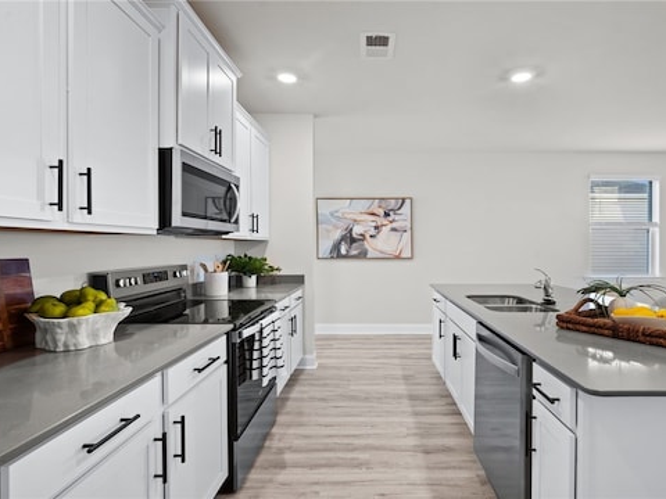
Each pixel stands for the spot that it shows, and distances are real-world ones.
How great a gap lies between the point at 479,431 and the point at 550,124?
3477mm

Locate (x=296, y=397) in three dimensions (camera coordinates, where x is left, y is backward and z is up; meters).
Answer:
(0.27, -3.46, -1.13)

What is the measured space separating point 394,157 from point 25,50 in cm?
504

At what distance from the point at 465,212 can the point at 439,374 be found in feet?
8.93

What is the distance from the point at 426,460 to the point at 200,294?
6.24ft

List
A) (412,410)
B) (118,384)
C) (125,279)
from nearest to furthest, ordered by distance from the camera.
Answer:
(118,384) < (125,279) < (412,410)

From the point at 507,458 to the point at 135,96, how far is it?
6.72 feet

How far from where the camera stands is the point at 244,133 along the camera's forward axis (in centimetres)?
348

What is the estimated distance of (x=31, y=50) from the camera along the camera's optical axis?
1.28 m

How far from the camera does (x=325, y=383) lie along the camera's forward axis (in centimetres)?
379

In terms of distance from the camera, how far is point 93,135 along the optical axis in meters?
1.55

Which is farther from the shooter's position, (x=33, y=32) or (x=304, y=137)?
(x=304, y=137)

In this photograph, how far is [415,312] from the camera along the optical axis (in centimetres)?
595

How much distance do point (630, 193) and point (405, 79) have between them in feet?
14.3

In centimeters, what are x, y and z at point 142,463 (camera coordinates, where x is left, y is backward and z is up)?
(54, -134, -62)

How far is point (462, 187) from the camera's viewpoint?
5.93 meters

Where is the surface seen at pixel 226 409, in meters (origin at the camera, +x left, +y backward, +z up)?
(0.47, -2.04, -0.71)

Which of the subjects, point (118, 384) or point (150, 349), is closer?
point (118, 384)

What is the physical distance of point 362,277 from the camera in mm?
6026

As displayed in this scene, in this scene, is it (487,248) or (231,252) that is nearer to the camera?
(231,252)

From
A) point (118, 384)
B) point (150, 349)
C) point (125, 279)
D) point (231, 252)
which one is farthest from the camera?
point (231, 252)

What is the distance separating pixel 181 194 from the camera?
6.81 ft

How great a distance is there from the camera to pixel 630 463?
1106 millimetres
